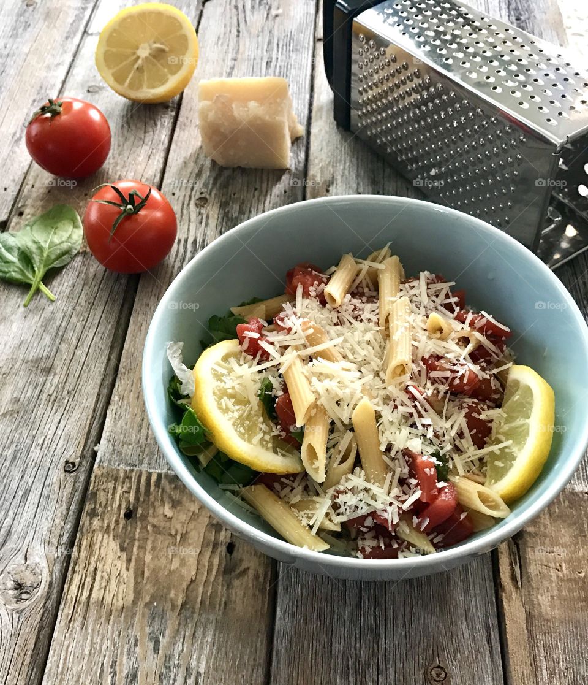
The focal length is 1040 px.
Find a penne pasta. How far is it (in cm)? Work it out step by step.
Location: (369, 442)
Opposite edges: (360, 401), (378, 484)
Apparent size = sqrt((378 - 360)**2 + (484 - 401)**2) = 85 px
Real size ~ 3.4 cm
Depth = focal length * real size / apparent size = 1040 * 3.4 / 85 = 41.6 cm
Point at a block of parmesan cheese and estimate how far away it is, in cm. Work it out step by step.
Location: (248, 122)
Opposite edges: (199, 99), (290, 142)
Apparent size = sqrt((290 - 199)**2 + (142 - 99)**2) = 101 px
Real size ~ 5.6 cm
Depth = focal length * real size / apparent size = 1040 * 5.6 / 101 = 57.7 cm
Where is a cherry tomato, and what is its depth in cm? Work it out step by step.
Location: (129, 227)
Opposite edges: (94, 194), (163, 257)
Apparent size = sqrt((163 - 94)**2 + (257 - 194)**2) = 93 px
Real size ~ 4.9 cm
Depth = focal length * real size / apparent size = 1040 * 4.9 / 93 = 54.8 cm
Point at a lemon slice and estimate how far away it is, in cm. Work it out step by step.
Location: (522, 433)
Opposite edges: (508, 501), (534, 371)
Apparent size = sqrt((534 - 508)**2 + (501 - 371)**2) = 133 px
Real size ~ 5.3 cm
Depth = focal length * real size / apparent size = 1040 * 5.3 / 133 = 41.4 cm
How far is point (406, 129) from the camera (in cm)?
56.7
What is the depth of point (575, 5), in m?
0.677
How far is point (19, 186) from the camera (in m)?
0.606
